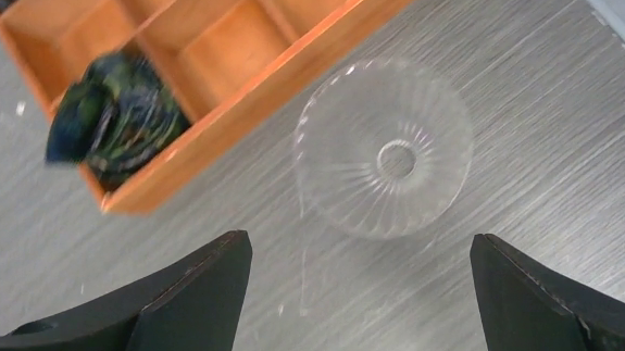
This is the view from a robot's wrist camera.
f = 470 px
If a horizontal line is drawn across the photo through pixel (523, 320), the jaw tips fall above it.
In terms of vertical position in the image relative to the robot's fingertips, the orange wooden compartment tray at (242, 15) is further up.
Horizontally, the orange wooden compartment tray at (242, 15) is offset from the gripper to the left.
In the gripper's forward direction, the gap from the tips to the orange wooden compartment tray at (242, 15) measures 24.6 cm.
